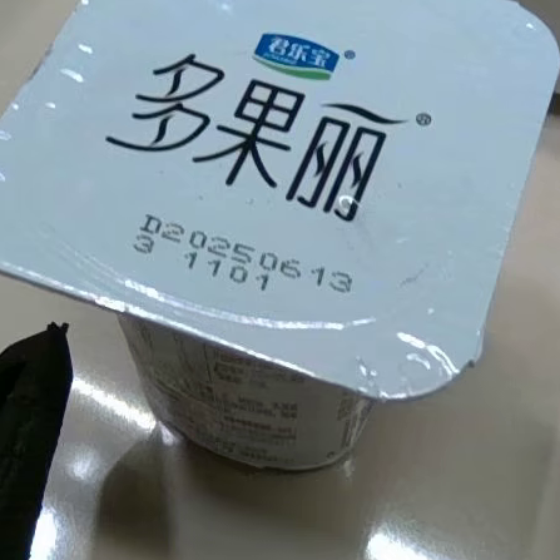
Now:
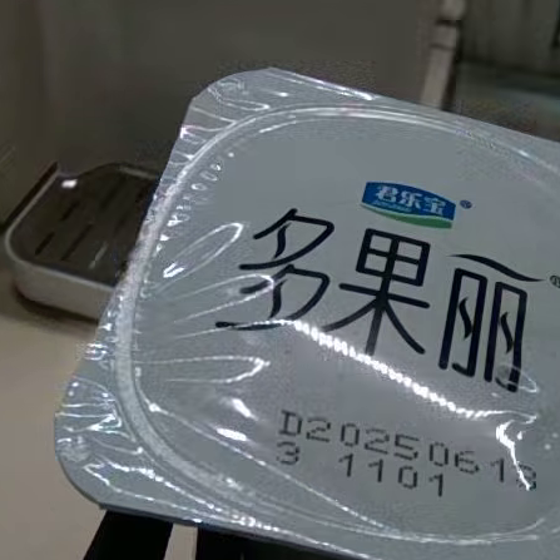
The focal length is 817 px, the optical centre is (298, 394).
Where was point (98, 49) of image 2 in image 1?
out of view
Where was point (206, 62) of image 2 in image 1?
out of view
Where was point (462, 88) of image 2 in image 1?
out of view
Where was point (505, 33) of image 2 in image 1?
out of view
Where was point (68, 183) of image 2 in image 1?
out of view
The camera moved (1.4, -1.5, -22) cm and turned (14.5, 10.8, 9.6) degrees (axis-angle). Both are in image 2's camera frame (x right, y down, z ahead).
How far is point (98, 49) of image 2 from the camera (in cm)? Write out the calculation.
Same point in image 1: out of view, so can't triangulate
Depth ≈ 40.2 cm
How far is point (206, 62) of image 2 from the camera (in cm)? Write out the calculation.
Same point in image 1: out of view, so can't triangulate
Depth ≈ 39.3 cm
